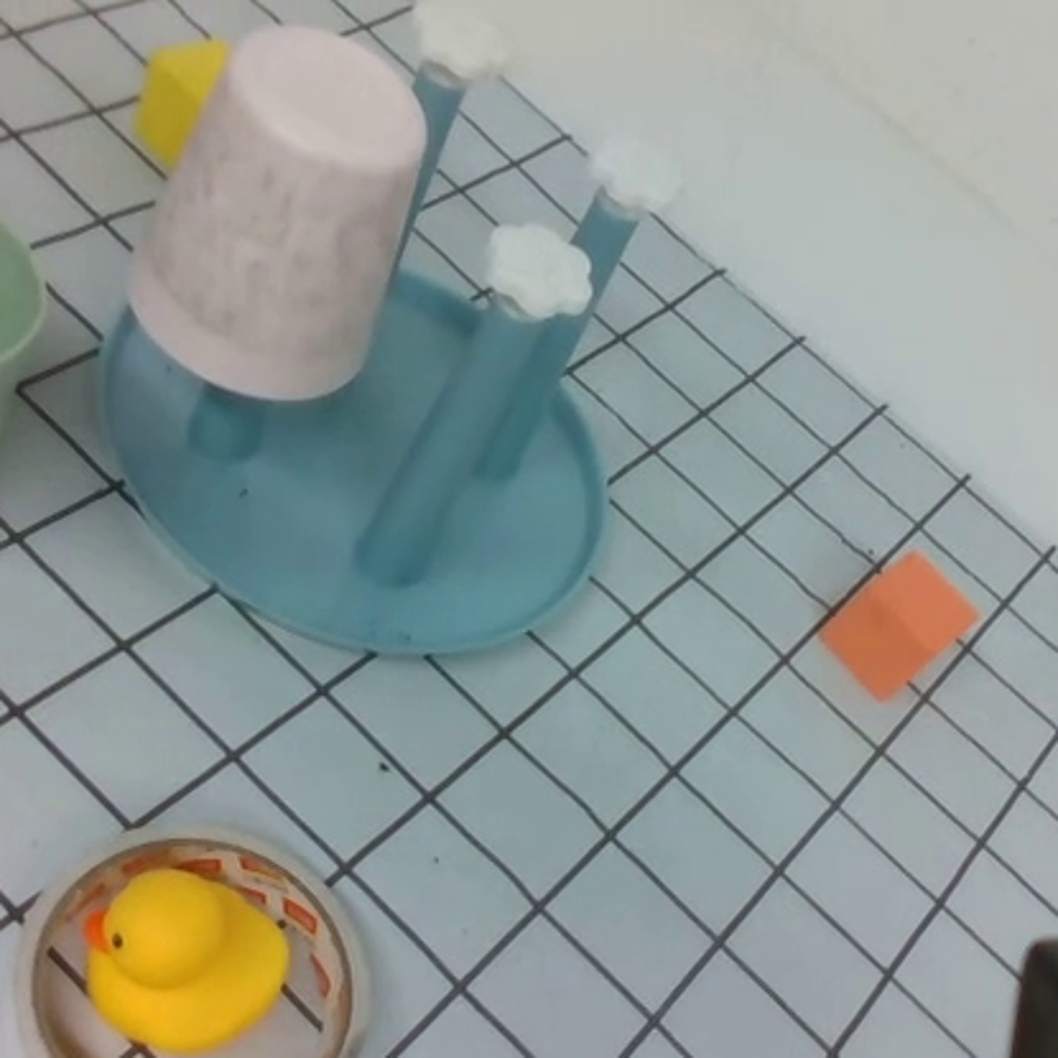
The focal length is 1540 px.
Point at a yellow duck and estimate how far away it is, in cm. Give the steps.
Location: (182, 959)
Opposite edges: (115, 1028), (245, 898)
Size in pixels = √((245 − 115)² + (1028 − 898)²) = 184 px
True size ≈ 4.5 cm
Depth = focal length × true size / size in pixels = 1540 × 4.5 / 184 = 37.7 cm
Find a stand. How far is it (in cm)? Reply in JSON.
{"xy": [472, 559], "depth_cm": 53.4}
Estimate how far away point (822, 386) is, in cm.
67.6
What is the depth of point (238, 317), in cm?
43.7
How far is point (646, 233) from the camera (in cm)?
69.1
